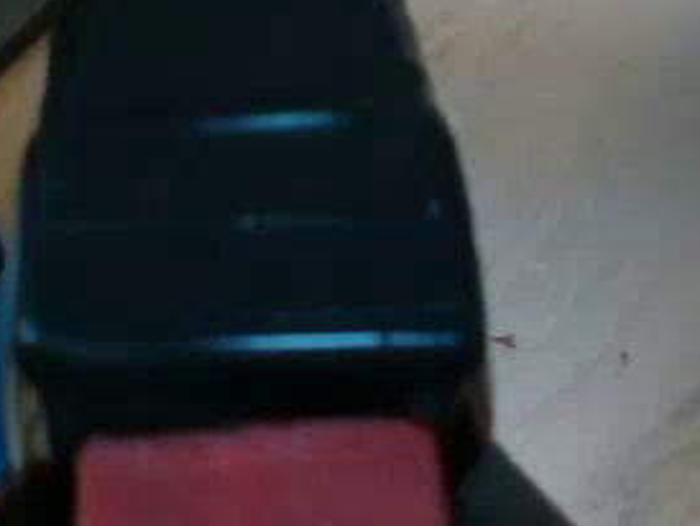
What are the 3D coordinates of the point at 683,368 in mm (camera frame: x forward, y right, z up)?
(327, 67, -21)

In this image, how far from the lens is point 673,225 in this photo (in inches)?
13.46

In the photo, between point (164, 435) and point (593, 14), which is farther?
point (593, 14)

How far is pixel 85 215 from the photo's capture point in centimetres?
8.3

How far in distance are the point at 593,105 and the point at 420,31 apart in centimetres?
4.3

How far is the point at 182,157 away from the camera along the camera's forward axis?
86mm

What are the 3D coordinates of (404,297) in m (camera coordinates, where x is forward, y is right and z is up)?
(0.084, 0.003, -0.002)

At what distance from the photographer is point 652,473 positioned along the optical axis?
316 mm

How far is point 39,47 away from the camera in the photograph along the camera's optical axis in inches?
13.69

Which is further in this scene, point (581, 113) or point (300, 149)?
point (581, 113)

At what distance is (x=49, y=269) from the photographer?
3.21 inches

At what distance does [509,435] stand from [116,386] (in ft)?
0.792

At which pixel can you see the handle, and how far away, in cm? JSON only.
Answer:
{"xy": [233, 37], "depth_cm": 9.2}

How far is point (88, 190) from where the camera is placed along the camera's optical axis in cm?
8.4

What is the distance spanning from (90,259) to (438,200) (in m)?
0.020

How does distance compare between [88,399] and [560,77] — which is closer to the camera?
[88,399]

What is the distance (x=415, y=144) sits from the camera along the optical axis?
8.9 centimetres

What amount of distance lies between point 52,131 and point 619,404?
248mm
